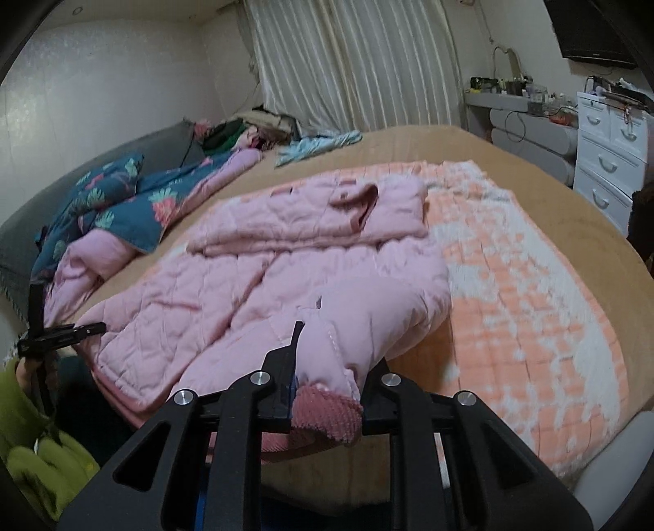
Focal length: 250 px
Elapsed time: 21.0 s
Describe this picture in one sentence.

A black gripper reaches toward a pink quilted jacket lying on a bed in a bedroom, with curtains and white drawers in the background.

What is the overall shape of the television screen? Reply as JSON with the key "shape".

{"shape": "rectangular"}

Between the spot at (x=443, y=153) and the spot at (x=201, y=286), what's closest to the camera?

spot at (x=201, y=286)

How much farther into the scene does the spot at (x=240, y=70) lie than the spot at (x=183, y=215) (cm)? Roughly is fine.

126

What's the camera depth reading for the jacket at (x=245, y=278) (cm)? Roughly is fine.

39

How far back from the lens is the spot at (x=157, y=150) (cm)? Roughly is fine.

156

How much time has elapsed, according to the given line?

21.0 seconds

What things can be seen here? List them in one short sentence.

There is a bed, a padded jacket, an orange and white cloth, floral bedding, a pile of clothes, curtains, drawers, a TV and a black gripper.

